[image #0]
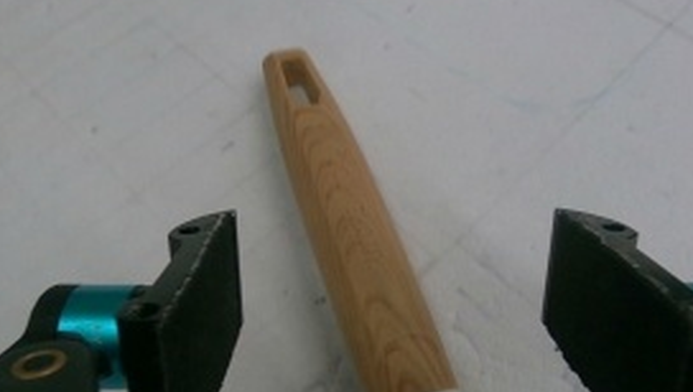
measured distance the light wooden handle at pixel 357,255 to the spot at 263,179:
5.0cm
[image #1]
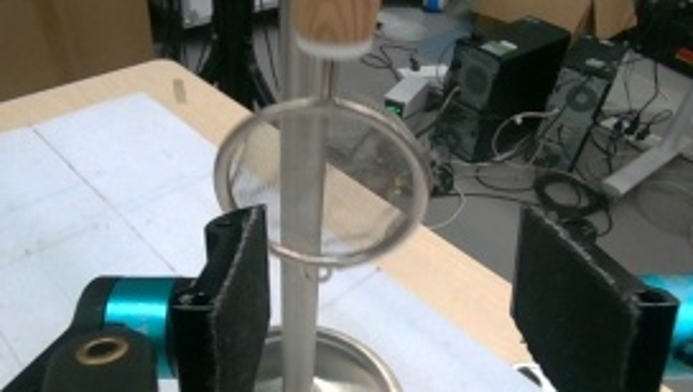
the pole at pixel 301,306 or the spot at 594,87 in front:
The pole at pixel 301,306
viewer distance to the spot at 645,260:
147.3cm
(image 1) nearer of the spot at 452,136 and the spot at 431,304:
The spot at 431,304
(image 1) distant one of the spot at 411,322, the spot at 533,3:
The spot at 533,3
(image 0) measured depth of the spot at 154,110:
18.3cm
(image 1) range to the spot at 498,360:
40.1cm
